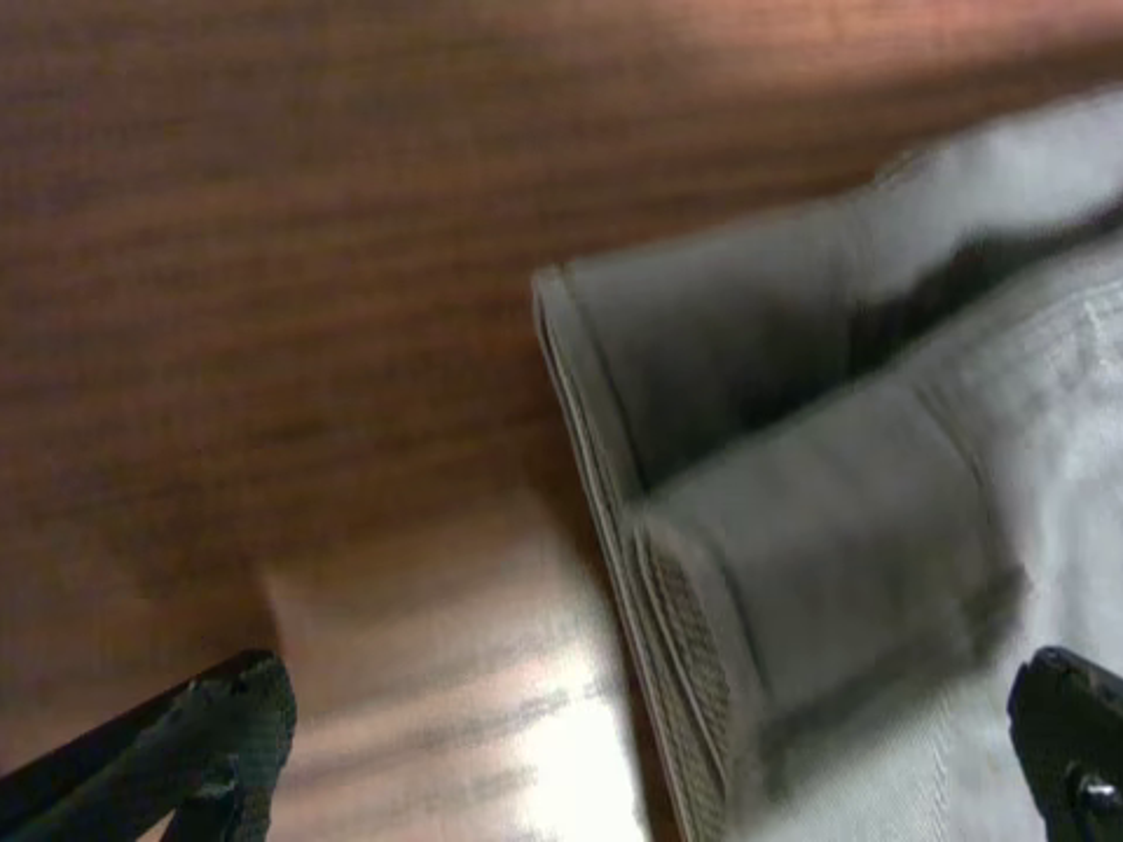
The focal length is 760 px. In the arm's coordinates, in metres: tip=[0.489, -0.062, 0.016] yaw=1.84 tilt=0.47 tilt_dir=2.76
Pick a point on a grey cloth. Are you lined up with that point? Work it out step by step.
Grey cloth: at (981, 405)
Going straight down, the gripper lands at: (609, 630)
Error right in the picture ≈ 0.040 m
Error up in the picture ≈ 0.037 m
Picture right, in the arm's axes = (cos(yaw), sin(yaw)) = (cos(1.84), sin(1.84)) = (-0.266, 0.964)
Picture up, in the arm's axes = (-sin(yaw), cos(yaw)) = (-0.964, -0.266)
Move = error right · picture right + error up · picture up = 0.040 · (-0.266, 0.964) + 0.037 · (-0.964, -0.266) = (-0.046, 0.029) m
Target = tip + move = (0.489, -0.062) + (-0.046, 0.029) = (0.443, -0.033) m
Length of the move = √((-0.046)² + 0.029²) = 0.054 m
Lined up (within 0.02 m)? 0.054 ≥ 0.02, so no
